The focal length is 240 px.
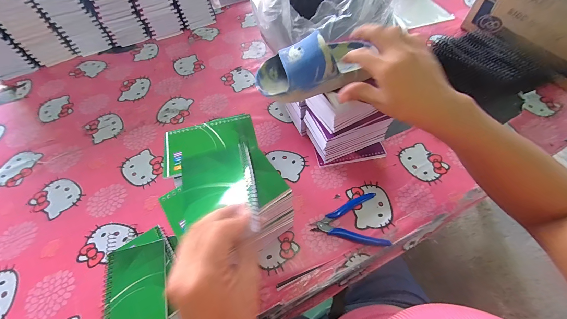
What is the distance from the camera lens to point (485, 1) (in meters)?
0.61

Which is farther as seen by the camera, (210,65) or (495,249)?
(495,249)

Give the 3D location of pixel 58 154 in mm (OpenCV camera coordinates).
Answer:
(-470, -10, 508)

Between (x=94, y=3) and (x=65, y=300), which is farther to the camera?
(x=94, y=3)

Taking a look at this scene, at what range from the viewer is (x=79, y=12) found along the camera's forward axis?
608 mm

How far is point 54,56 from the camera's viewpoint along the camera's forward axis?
672 millimetres

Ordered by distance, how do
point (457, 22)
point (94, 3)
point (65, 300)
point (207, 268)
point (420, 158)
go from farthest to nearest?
point (457, 22) > point (94, 3) > point (420, 158) > point (65, 300) > point (207, 268)

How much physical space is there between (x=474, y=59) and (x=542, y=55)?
7.42 inches

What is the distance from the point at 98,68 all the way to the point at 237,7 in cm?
45.7

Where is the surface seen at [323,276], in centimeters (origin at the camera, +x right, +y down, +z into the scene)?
(6.0, 17.5, 36.5)

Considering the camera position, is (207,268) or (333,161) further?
(333,161)

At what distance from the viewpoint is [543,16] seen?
54.0 centimetres

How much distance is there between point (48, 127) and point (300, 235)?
23.87 inches

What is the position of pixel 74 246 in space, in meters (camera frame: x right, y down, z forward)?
(-0.347, 0.145, 0.405)

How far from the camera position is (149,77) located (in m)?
0.62

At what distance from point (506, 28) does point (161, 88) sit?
33.81 inches

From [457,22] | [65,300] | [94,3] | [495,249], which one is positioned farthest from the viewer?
[495,249]

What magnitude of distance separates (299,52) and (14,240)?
22.26 inches

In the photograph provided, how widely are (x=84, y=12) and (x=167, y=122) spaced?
0.38 meters

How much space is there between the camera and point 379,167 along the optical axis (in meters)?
0.46

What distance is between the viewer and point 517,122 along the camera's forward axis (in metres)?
0.50

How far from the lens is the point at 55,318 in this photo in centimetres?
35.3

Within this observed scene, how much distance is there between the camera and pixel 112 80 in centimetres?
62.2
